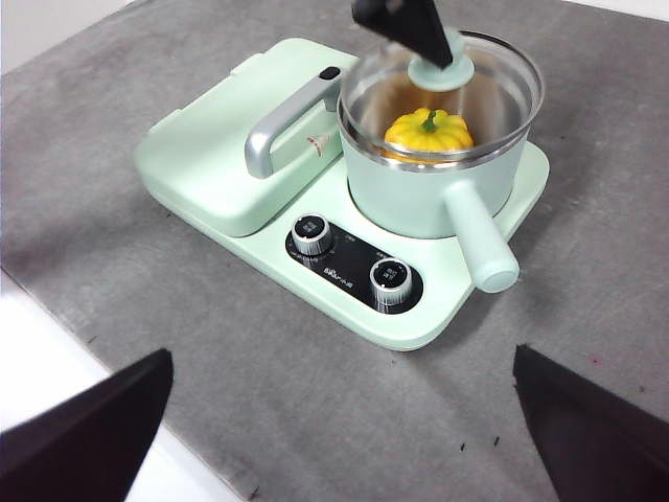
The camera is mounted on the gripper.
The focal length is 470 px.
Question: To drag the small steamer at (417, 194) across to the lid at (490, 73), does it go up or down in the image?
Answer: Up

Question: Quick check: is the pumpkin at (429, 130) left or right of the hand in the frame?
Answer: Right

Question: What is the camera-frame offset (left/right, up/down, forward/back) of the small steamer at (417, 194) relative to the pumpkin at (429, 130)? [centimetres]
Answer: Left 1.8 centimeters, down 6.2 centimeters and back 5.1 centimeters

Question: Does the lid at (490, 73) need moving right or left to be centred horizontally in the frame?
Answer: Left

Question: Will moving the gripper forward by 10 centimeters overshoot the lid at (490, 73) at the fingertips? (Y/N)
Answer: N

